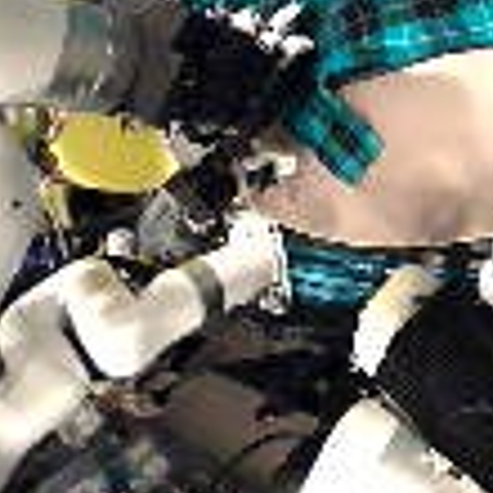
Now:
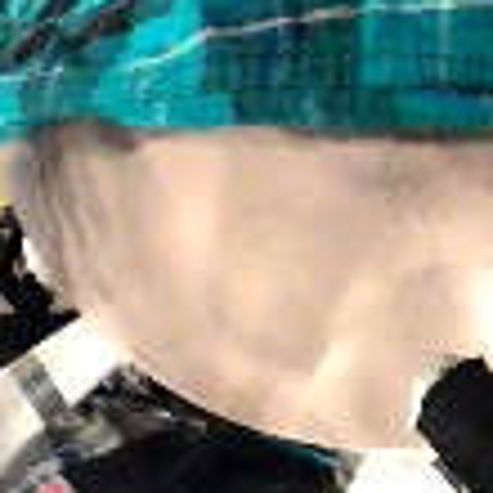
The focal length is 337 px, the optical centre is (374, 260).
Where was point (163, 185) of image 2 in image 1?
[419, 78]
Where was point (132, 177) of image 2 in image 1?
[391, 77]
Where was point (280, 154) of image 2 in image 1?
out of view
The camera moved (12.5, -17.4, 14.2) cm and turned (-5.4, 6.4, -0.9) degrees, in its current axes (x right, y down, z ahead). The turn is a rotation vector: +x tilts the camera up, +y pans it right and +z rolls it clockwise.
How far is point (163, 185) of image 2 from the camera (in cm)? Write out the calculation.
In image 1: (419, 78)
Lens distortion: too large to triangulate
Depth by eye ≈ 15.8 cm
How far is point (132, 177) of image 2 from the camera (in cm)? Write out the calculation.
In image 1: (391, 77)
Lens distortion: too large to triangulate
Depth by eye ≈ 16.6 cm
